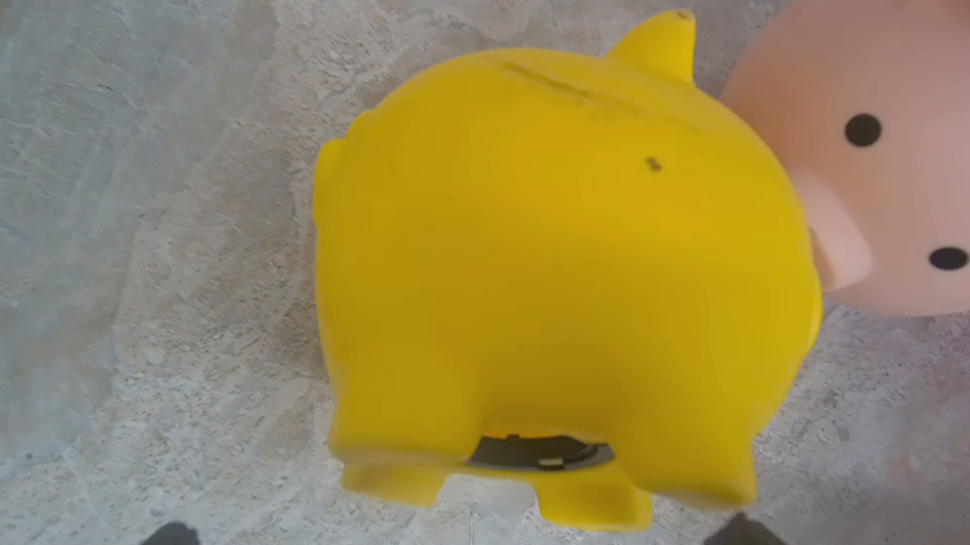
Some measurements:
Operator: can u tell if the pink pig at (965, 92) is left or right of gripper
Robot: right
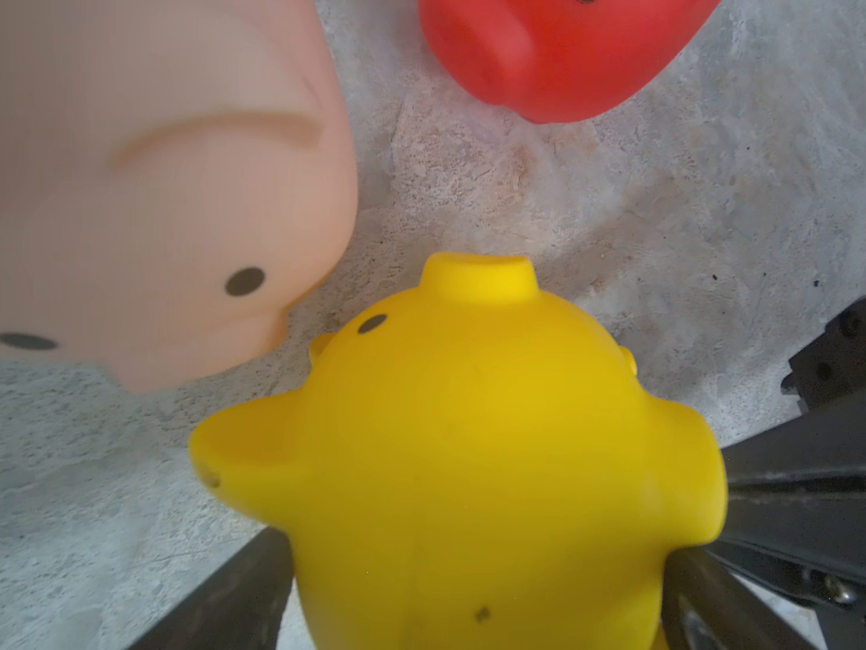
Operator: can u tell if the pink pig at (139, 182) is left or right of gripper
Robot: left
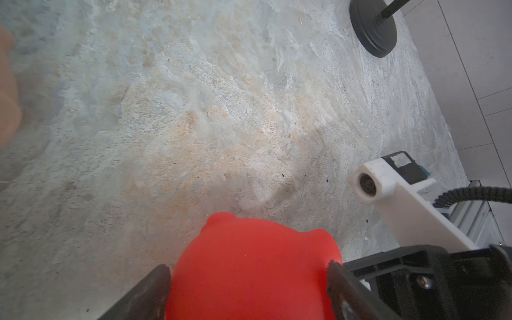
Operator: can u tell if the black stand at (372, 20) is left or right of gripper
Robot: right
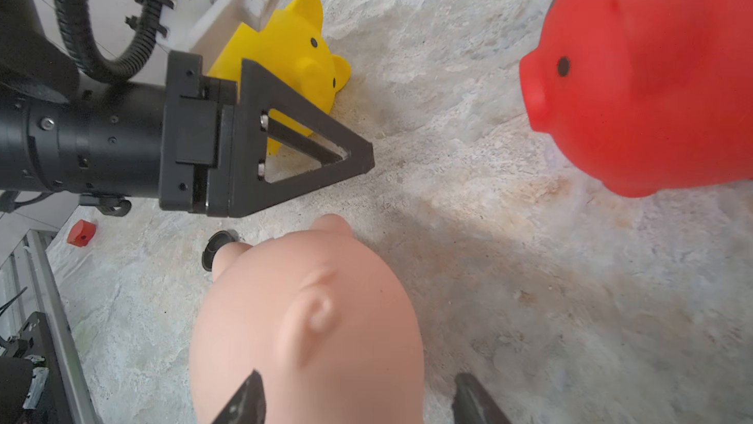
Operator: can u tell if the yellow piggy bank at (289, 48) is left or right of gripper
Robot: left
